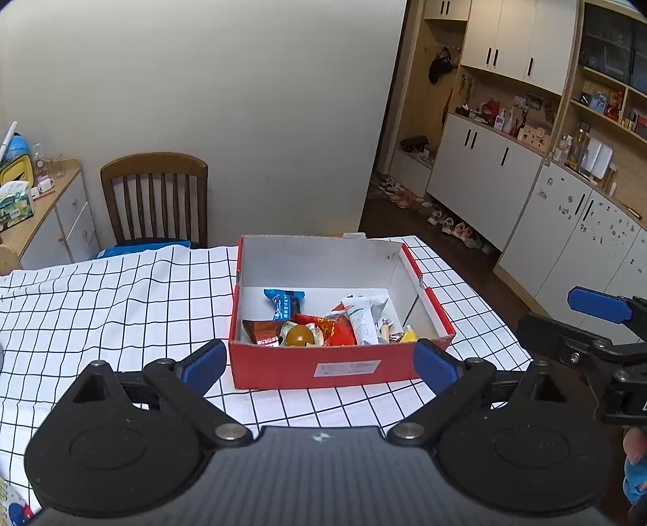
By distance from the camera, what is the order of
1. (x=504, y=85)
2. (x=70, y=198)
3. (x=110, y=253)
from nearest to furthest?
1. (x=70, y=198)
2. (x=110, y=253)
3. (x=504, y=85)

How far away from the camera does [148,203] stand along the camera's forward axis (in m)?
1.04

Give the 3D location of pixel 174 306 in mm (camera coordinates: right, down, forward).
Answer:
(-239, 60, 458)

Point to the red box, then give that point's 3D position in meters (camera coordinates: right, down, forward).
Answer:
(344, 370), at (0.030, 0.124, 0.359)

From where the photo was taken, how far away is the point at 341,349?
32.2 cm

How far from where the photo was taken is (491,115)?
2.03 meters

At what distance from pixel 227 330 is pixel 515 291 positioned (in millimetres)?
2117

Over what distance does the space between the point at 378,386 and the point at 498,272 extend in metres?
2.04

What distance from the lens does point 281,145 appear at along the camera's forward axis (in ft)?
3.76

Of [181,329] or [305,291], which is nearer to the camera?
[181,329]

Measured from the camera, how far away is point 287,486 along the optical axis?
44mm

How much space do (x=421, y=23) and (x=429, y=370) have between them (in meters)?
3.25

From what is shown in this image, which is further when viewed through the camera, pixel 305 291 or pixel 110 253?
pixel 110 253

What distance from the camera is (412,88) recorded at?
2.53m

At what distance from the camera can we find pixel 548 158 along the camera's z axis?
145.5cm

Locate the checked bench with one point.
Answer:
[101, 304]

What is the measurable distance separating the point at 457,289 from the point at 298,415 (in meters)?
0.43

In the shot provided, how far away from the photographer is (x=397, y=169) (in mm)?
2959

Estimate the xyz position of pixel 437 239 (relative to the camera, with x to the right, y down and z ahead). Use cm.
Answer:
(96.0, -24.9, 233.5)
